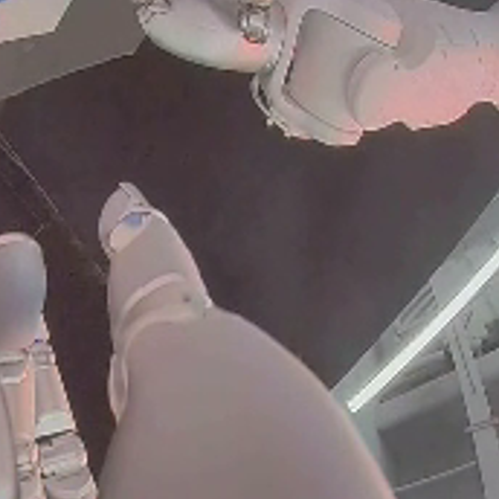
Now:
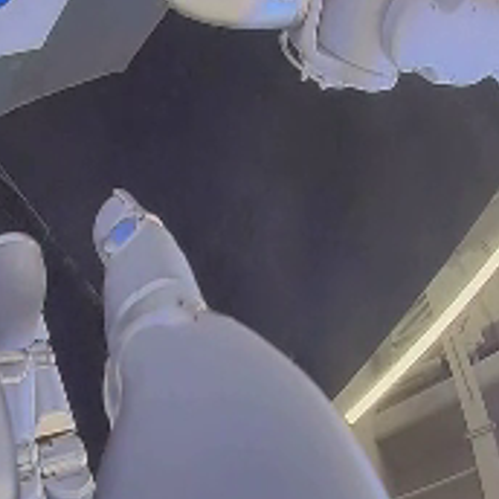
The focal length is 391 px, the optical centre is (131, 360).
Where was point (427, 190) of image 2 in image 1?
[432, 181]
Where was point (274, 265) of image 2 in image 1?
[278, 251]
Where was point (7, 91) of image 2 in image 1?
[20, 73]
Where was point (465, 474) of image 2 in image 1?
[465, 467]
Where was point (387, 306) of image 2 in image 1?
[390, 295]
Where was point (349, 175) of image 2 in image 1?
[354, 164]
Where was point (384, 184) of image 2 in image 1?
[389, 174]
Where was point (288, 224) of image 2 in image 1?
[293, 211]
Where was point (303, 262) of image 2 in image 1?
[307, 249]
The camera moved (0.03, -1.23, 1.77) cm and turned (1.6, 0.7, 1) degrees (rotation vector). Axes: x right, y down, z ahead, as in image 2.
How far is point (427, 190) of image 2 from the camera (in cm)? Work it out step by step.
In image 1: (432, 181)
Lens distortion: too large to triangulate
Estimated depth ≈ 96.6 cm
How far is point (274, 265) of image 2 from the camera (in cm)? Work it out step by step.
In image 1: (278, 251)
Lens distortion: too large to triangulate
Estimated depth ≈ 105.3 cm
